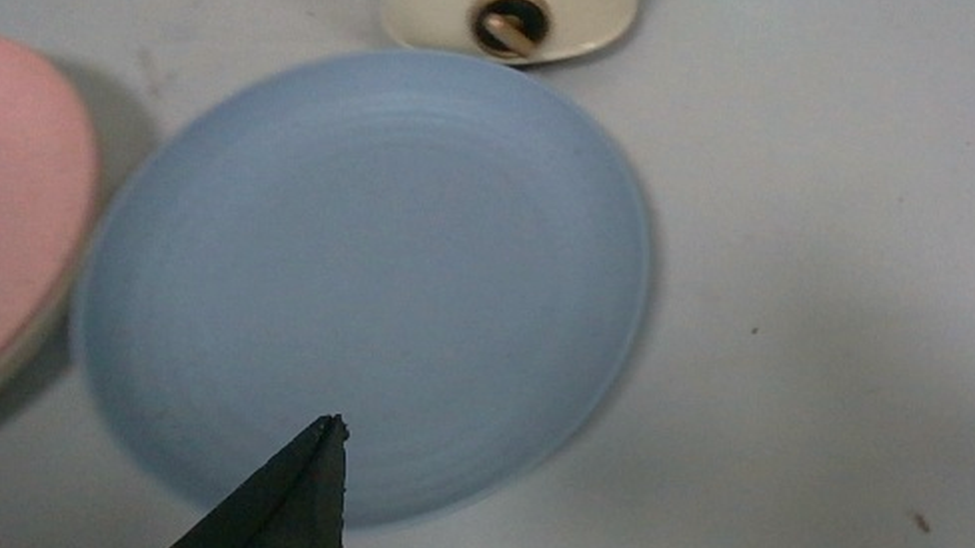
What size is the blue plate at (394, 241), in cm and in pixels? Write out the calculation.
Physical size ≈ 22.3 cm
Opposite edges: (107, 421), (624, 162)
Size in pixels = sqrt((624 - 107)^2 + (421 - 162)^2) = 578 px
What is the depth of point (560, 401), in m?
0.301
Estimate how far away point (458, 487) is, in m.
0.281
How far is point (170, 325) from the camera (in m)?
0.321
